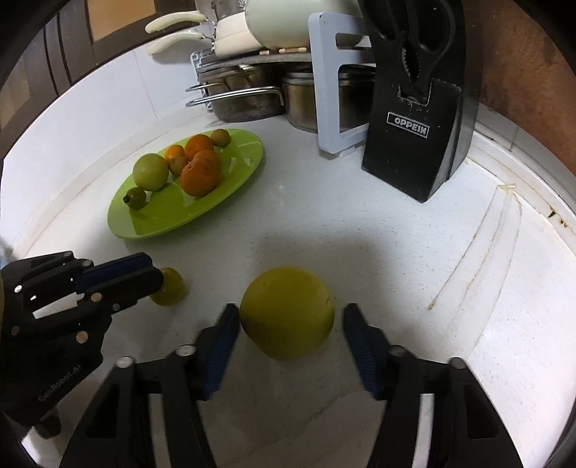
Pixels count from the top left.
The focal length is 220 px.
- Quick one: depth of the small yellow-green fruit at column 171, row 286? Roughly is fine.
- 139 millimeters
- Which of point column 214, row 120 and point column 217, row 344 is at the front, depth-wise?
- point column 217, row 344
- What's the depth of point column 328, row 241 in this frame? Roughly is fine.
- 173 millimeters
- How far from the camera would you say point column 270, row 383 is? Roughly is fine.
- 114 millimeters
